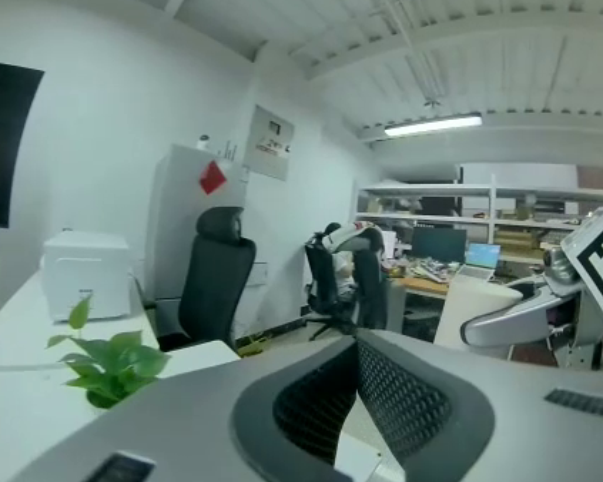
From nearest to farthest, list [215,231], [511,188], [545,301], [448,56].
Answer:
[545,301]
[215,231]
[448,56]
[511,188]

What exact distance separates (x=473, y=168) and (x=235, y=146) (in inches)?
201.77

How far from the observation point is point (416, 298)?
8.507 feet

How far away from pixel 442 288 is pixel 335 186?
1.986m

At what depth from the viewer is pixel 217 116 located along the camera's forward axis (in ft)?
5.636

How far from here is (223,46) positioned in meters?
1.569

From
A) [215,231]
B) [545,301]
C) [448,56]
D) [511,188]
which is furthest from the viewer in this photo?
[511,188]

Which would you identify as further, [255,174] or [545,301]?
[255,174]

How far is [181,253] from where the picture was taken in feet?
3.870

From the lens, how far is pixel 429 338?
1164 mm

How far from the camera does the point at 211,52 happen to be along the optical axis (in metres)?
1.524

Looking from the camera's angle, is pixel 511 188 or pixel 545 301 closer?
pixel 545 301

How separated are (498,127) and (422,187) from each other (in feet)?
4.466

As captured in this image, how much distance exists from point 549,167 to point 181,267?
20.778ft

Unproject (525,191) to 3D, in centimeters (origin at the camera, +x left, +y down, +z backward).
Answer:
(-255.4, -55.6, -159.4)

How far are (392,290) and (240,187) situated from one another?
114.9 centimetres

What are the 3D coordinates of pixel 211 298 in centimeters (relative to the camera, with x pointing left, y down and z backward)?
(41.4, 26.1, -97.8)

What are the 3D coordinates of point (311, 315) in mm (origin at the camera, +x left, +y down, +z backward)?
(-97, 894, -2523)

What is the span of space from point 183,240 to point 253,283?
2.883ft

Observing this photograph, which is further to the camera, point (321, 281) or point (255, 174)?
point (321, 281)

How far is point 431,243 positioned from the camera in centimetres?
207.5

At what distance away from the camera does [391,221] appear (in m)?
3.419

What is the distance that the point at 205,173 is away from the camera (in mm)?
1212
